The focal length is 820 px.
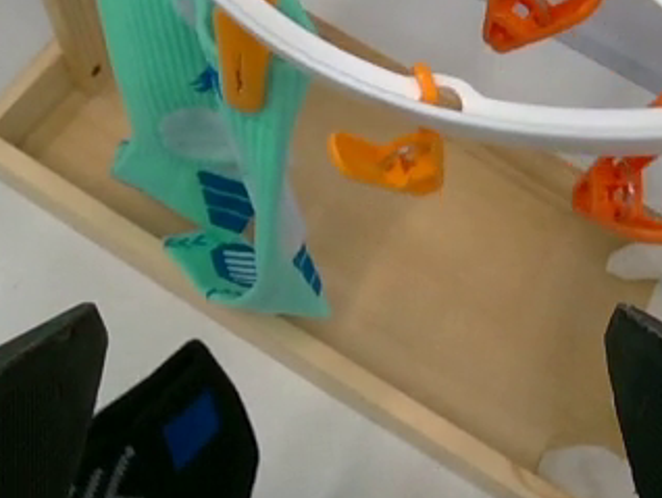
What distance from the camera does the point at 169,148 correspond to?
0.463m

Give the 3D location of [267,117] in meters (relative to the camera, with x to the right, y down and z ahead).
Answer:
(-0.023, -0.048, 0.296)

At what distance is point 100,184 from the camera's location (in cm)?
62.8

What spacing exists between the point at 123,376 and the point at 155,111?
22.8cm

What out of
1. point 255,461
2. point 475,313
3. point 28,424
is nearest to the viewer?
point 28,424

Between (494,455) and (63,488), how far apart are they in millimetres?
433

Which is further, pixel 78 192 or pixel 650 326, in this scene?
pixel 78 192

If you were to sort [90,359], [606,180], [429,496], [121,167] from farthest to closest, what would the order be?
[429,496]
[121,167]
[606,180]
[90,359]

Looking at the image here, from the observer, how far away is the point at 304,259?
492mm

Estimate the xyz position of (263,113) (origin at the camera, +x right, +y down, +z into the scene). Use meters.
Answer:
(-0.024, -0.049, 0.295)

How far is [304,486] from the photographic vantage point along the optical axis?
1.845 feet

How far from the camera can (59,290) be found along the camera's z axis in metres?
0.600

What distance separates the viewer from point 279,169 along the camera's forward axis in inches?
12.80

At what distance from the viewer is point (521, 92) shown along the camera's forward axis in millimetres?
693

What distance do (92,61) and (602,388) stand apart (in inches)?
17.93

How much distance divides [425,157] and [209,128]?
0.218 m

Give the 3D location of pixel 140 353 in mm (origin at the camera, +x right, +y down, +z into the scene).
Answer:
(-134, 73, 588)

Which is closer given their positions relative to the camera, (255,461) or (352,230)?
(255,461)

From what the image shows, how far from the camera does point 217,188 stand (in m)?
0.498

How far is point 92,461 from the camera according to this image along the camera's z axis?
0.769 ft

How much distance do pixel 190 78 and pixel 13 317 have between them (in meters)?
0.283

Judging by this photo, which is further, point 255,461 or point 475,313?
point 475,313

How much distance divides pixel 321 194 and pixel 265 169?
1.042 feet
